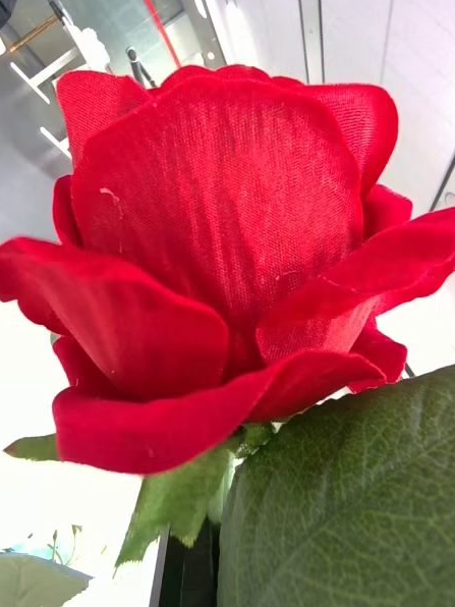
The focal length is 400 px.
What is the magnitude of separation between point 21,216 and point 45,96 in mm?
3003

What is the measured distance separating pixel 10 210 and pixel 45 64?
3193mm

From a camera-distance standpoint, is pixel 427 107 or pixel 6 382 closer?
pixel 6 382

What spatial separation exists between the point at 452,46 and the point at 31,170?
10.208ft

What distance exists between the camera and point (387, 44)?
9.999 feet

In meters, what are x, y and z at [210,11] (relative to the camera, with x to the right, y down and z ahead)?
(-0.210, -3.554, 4.724)

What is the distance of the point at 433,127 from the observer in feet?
10.527

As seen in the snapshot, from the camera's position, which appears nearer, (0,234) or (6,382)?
(6,382)

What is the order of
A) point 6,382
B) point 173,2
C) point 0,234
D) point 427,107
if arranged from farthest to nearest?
point 173,2
point 427,107
point 0,234
point 6,382

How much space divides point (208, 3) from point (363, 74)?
243.3cm

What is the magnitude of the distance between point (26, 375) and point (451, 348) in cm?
551.4

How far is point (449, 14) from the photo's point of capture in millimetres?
2468

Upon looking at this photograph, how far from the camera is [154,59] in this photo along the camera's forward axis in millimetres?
5156

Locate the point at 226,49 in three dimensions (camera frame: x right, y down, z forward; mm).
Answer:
(-14, -3433, 5267)

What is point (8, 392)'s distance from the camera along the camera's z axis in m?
0.439

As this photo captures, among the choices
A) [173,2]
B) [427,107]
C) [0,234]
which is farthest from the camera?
[173,2]

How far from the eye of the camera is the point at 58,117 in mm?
4635

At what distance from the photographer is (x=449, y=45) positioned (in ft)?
8.545

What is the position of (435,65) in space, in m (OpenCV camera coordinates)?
(1.480, -1.699, 2.803)

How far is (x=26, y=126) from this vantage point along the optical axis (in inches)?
137.46

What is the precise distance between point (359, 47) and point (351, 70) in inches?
11.21

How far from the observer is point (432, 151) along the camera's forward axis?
134.26 inches
